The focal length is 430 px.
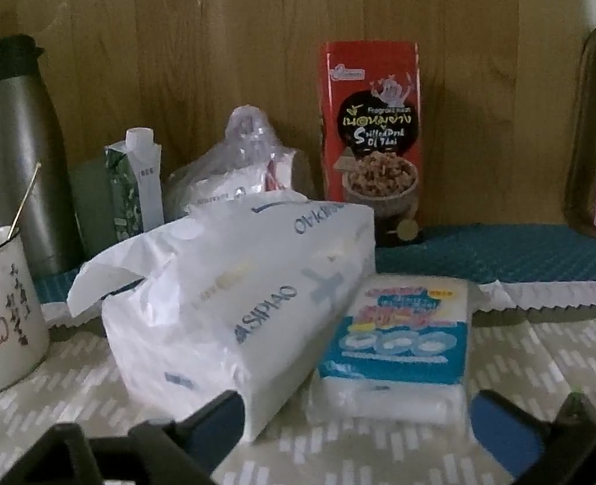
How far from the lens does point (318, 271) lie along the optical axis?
0.225 metres

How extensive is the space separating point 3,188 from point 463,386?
0.443 meters

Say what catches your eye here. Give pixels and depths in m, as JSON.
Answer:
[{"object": "large white tissue pack", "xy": [238, 304], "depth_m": 0.183}, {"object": "small blue-and-white tissue pack", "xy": [400, 339], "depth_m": 0.183}, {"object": "steel thermos", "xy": [17, 147], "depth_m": 0.372}, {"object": "small carton", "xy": [133, 187], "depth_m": 0.397}, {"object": "red snack box", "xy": [371, 129], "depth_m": 0.364}]

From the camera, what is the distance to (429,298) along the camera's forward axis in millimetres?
214

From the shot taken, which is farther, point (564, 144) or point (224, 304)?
point (564, 144)

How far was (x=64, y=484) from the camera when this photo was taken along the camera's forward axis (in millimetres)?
62

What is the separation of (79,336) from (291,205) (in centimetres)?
17.6

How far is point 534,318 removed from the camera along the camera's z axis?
24.1 centimetres

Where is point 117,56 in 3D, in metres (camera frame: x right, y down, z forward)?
(-0.224, -0.227, 0.460)

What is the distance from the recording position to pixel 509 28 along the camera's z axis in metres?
0.414

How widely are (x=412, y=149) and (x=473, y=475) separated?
29.1cm

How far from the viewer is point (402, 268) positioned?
0.338 meters

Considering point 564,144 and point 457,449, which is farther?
point 564,144

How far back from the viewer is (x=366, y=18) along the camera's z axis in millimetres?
432

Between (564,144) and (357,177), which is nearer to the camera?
(357,177)

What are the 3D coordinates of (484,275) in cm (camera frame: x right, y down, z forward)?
(14.2, 2.3, 30.9)

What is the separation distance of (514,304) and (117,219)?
1.212 ft

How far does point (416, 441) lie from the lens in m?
0.164
